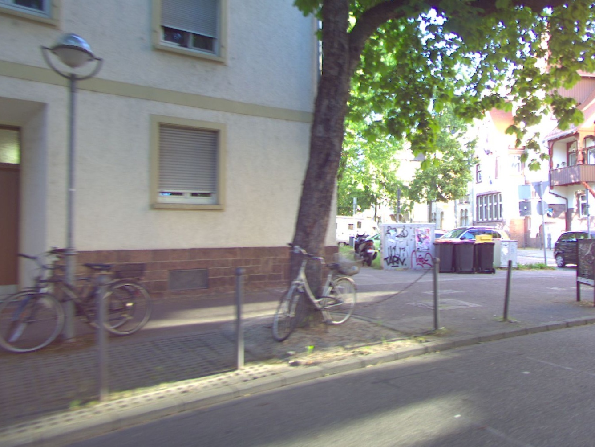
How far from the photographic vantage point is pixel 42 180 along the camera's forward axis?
8.15 m

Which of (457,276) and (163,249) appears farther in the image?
(457,276)

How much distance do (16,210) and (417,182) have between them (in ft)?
77.6

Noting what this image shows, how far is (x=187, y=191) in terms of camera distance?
31.0 ft

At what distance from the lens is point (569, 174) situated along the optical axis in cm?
3267

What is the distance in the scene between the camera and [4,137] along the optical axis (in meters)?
8.42

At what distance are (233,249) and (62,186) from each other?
10.8 feet

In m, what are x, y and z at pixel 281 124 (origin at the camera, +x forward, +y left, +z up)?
(10.16, 0.34, 2.18)

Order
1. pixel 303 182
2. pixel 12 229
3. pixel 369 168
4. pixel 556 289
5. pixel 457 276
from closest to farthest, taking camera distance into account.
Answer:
pixel 303 182 → pixel 12 229 → pixel 556 289 → pixel 457 276 → pixel 369 168

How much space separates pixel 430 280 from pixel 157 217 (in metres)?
6.84

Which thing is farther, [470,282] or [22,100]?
[470,282]

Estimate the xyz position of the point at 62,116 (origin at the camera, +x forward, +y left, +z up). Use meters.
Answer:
(8.21, 4.09, 1.82)

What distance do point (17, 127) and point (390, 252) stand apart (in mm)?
11420

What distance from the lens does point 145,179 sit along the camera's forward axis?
889cm

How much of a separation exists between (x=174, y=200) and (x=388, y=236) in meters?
8.72

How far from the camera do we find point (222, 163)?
9585 millimetres

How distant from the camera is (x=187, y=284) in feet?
30.4

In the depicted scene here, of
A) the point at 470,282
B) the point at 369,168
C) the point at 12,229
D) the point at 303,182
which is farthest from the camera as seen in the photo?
the point at 369,168

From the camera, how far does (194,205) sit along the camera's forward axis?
923cm

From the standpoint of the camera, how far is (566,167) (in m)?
33.0

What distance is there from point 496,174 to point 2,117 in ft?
132

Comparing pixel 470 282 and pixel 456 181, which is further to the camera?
pixel 456 181

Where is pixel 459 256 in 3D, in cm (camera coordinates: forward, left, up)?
(1452, -550, -107)
